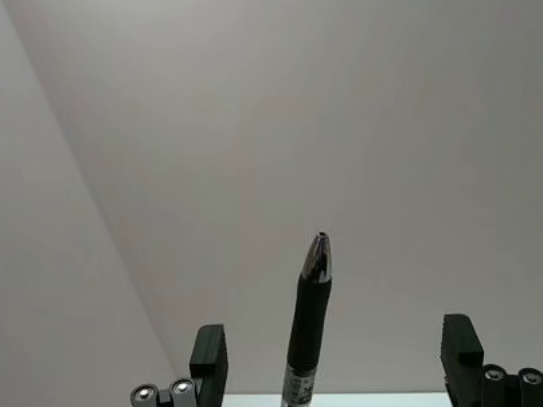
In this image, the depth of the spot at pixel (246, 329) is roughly 78 centimetres.
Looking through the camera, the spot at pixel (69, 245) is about 86 centimetres away.
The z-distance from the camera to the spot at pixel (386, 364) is 64 centimetres.
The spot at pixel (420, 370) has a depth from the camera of 61 centimetres.
